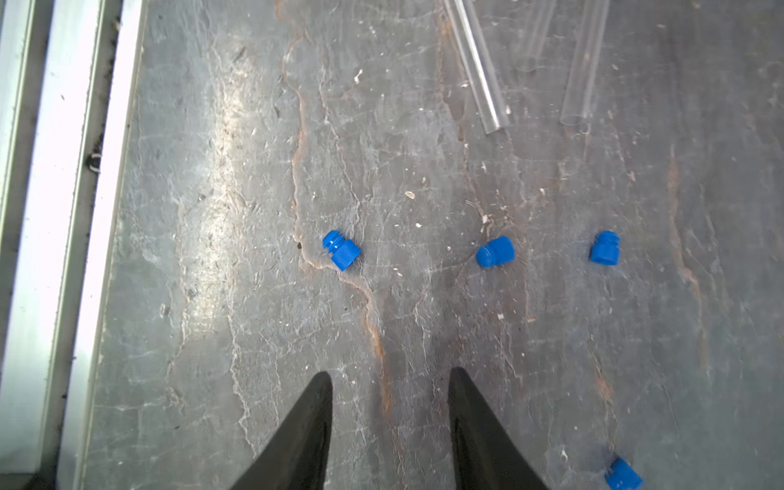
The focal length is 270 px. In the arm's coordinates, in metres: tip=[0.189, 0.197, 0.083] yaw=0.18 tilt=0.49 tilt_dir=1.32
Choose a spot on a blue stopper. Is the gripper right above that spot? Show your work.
Blue stopper: at (496, 252)
Going straight down, the gripper lands at: (360, 321)
Gap right in the image ~ 0.085 m
Gap up in the image ~ 0.041 m
Image right, in the arm's axes = (cos(yaw), sin(yaw)) = (cos(0.18), sin(0.18)) = (0.984, 0.179)
Image up, in the arm's axes = (-sin(yaw), cos(yaw)) = (-0.179, 0.984)
Move = gap right * image right + gap up * image up = 0.085 * (0.984, 0.179) + 0.041 * (-0.179, 0.984) = (0.076, 0.056) m
Target = tip + move = (0.189, 0.197) + (0.076, 0.056) = (0.265, 0.253) m
Distance to move = sqrt(0.076**2 + 0.056**2) = 0.094 m
Lined up (within 0.02 m)? 0.094 >= 0.02, so no
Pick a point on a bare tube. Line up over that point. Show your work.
Bare tube: at (575, 109)
Going straight down, the gripper lands at: (360, 321)
Gap right in the image ~ 0.155 m
Gap up in the image ~ 0.135 m
Image right, in the arm's axes = (cos(yaw), sin(yaw)) = (cos(0.18), sin(0.18)) = (0.984, 0.179)
Image up, in the arm's axes = (-sin(yaw), cos(yaw)) = (-0.179, 0.984)
Move = gap right * image right + gap up * image up = 0.155 * (0.984, 0.179) + 0.135 * (-0.179, 0.984) = (0.128, 0.161) m
Target = tip + move = (0.189, 0.197) + (0.128, 0.161) = (0.317, 0.358) m
Distance to move = sqrt(0.128**2 + 0.161**2) = 0.206 m
Lined up to begin with (within 0.02 m)? 0.206 >= 0.02, so no
